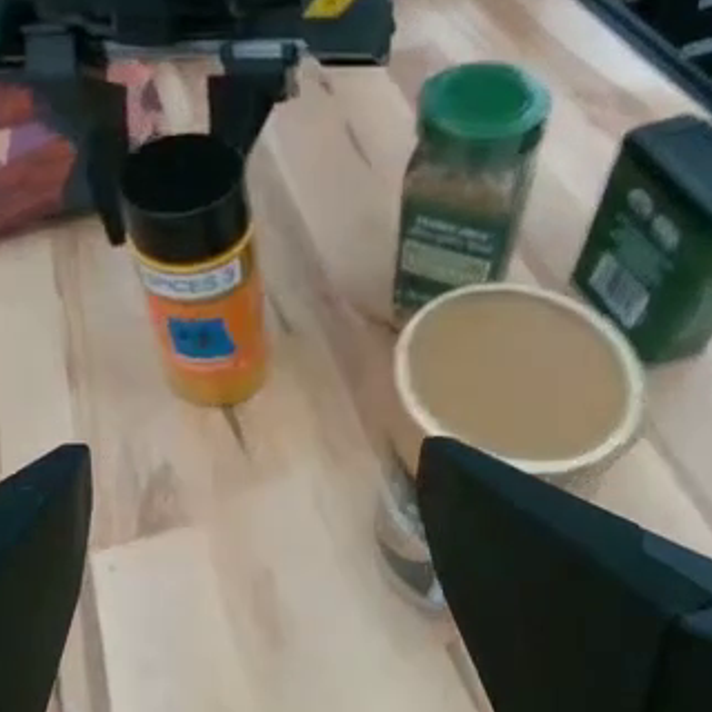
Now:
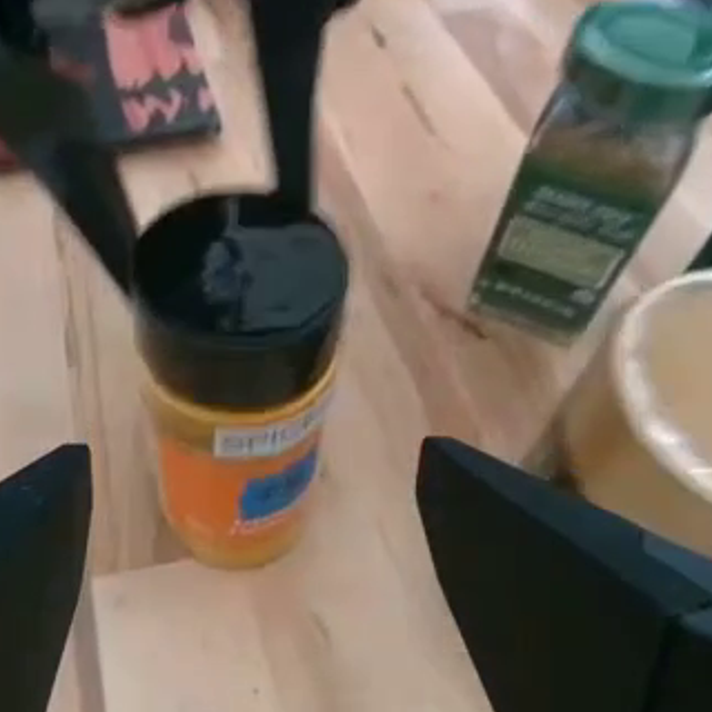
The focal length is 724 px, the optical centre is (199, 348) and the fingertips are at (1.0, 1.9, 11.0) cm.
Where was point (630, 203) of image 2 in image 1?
[485, 225]
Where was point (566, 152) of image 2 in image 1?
[430, 189]
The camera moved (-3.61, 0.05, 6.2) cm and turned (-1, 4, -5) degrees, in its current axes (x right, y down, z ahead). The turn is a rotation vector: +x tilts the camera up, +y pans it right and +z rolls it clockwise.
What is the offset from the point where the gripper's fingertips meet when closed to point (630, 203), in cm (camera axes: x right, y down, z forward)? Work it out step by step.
In image 1: (485, 225)
Lens distortion: small
Without the rotation = (485, 225) rotated by (1, -4, 5) degrees = (439, 238)
Shift in x = 439 − 630 = -191 px
Pixels from centre = 439 − 199 = 240 px
Depth = (focal length × move right − pixels from centre × move ahead) ÷ shift = (724 × (-3.61) − 240 × 6.2) ÷ (-191) = (-2613.64 − 1488) ÷ (-191) = -4101.64 ÷ (-191) = 21.5 cm
Right of the camera ≈ 13.0 cm
Down from the camera ≈ -4.3 cm
Offset = (right, down, depth) − fingertips = (13.0, -4.3, 21.5) − (1.0, 1.9, 11.0) = (12.0, -6.2, 10.5) cm
Would closing now pinch that exact spot? no
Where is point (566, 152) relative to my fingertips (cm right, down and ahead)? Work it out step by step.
In image 1: (430, 189)
Lens distortion: small
Without the rotation = (430, 189) rotated by (1, -4, 5) degrees = (389, 197)
Shift in x = 389 − 566 = -177 px
Pixels from centre = 389 − 199 = 190 px
Depth = (focal length × move right − pixels from centre × move ahead) ÷ shift = (724 × (-3.61) − 190 × 6.2) ÷ (-177) = (-2613.64 − 1178) ÷ (-177) = -3791.64 ÷ (-177) = 21.4 cm
Right of the camera = (x − centre x) × depth ÷ focal length = (566 − 199) × 21.4 ÷ 724 = 10.8 cm
Down from the camera = (y − centre y) × depth ÷ focal length = (152 − 348) × 21.4 ÷ 724 = -5.8 cm
Offset = (right, down, depth) − fingertips = (10.8, -5.8, 21.4) − (1.0, 1.9, 11.0) = (9.8, -7.7, 10.4) cm
Would closing now pinch that exact spot? no
